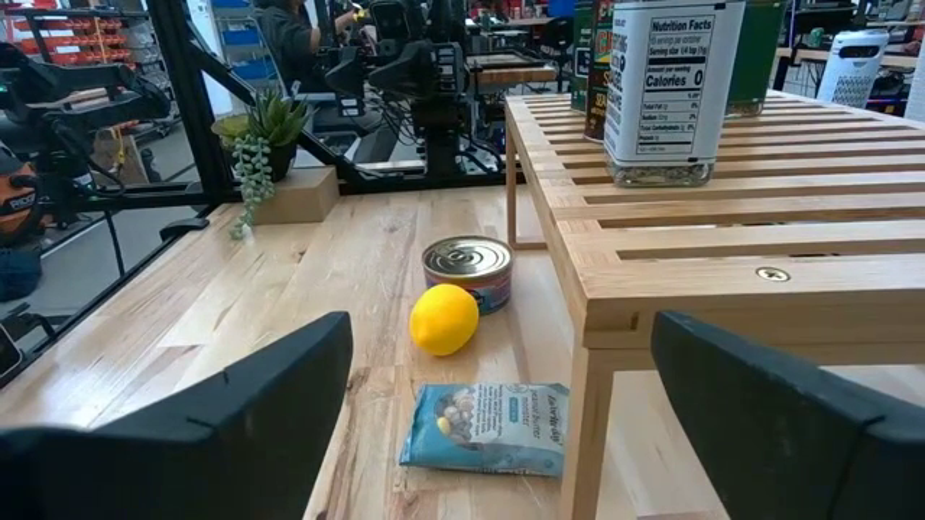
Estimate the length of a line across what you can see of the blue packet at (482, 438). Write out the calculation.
Real span ≈ 5.6 cm
Endpoints: (481, 471), (486, 384)
Span in the image = sqrt((486 - 481)^2 + (471 - 384)^2) = 87 px
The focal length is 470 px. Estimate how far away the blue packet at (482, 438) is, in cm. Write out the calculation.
Depth = focal length * real span / span in the image = 470 * 5.6 / 87 = 30.3 cm
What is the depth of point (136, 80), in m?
0.873
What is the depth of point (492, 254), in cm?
43.7
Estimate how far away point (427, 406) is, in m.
0.303
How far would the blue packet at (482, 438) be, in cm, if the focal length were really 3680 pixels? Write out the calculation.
Depth = focal length * real span / span in the image = 3680 * 5.6 / 87 = 236.9 cm
